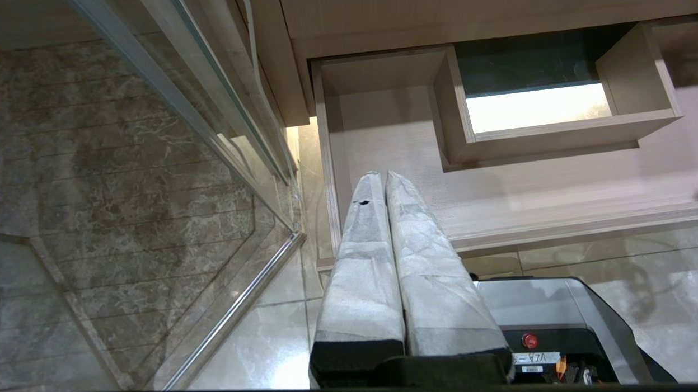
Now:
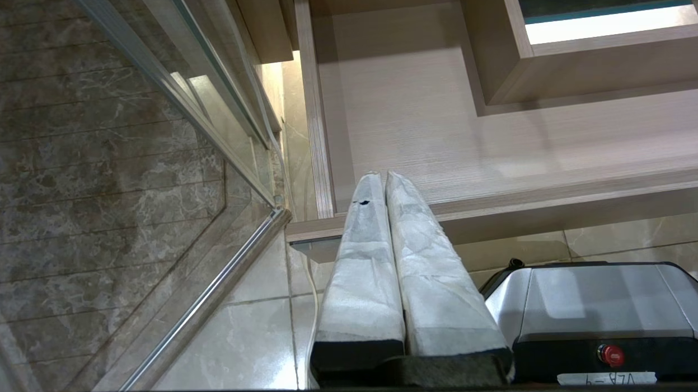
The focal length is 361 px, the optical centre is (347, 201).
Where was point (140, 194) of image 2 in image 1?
[187, 220]
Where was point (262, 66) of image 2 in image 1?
[287, 129]
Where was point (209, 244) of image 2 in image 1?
[242, 260]
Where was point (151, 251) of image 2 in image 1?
[197, 265]
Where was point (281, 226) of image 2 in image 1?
[298, 245]
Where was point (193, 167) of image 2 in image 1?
[228, 198]
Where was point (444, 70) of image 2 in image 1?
[420, 137]
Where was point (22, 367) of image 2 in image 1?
[103, 352]
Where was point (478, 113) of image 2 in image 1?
[444, 170]
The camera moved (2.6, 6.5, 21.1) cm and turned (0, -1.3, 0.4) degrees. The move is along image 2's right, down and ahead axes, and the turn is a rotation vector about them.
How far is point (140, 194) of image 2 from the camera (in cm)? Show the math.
In image 1: (187, 220)
Lens distortion: small
Without the rotation = (187, 220) rotated by (0, 1.3, -0.4) degrees = (197, 221)
Shift in x = 197 - 140 = 57 px
Pixels from centre = 197 - 347 = -150 px
Depth = (focal length * move right - pixels from centre * move ahead) / shift = (361 * 2.6 - (-150) * 21.1) / 57 = (938.6 - (-3165)) / 57 = 4103.6 / 57 = 72.0 cm
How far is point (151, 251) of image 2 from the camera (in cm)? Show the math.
In image 1: (197, 265)
Lens distortion: small
Without the rotation = (197, 265) rotated by (0, 1.3, -0.4) degrees = (207, 265)
Shift in x = 207 - 151 = 56 px
Pixels from centre = 207 - 347 = -140 px
Depth = (focal length * move right - pixels from centre * move ahead) / shift = (361 * 2.6 - (-140) * 21.1) / 56 = (938.6 - (-2954)) / 56 = 3892.6 / 56 = 69.5 cm
